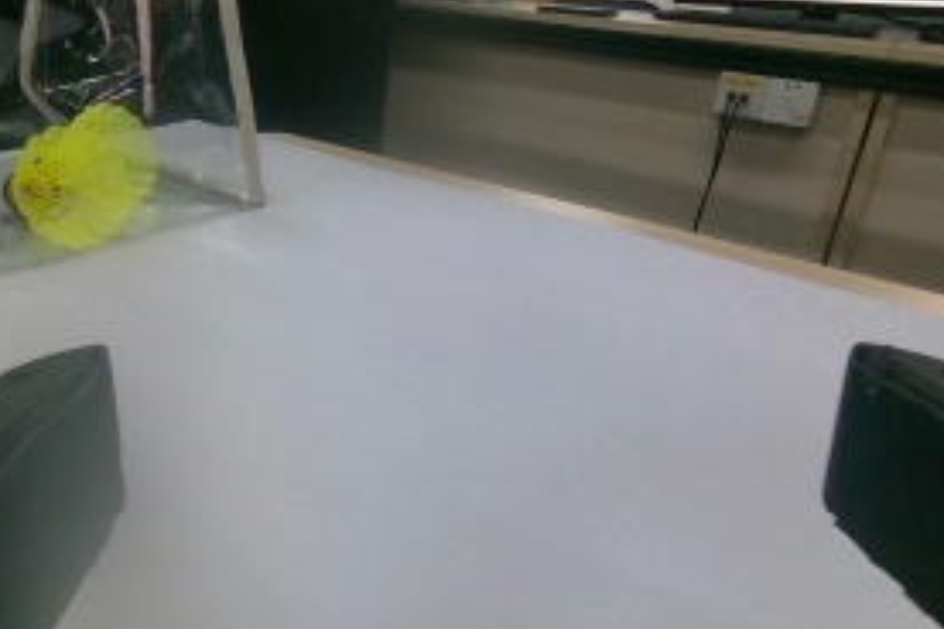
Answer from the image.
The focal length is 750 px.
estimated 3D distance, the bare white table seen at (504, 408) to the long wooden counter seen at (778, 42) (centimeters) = 106
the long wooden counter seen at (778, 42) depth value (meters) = 1.10
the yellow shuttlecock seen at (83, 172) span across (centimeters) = 8
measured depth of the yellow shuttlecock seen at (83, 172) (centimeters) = 42
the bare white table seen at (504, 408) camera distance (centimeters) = 28
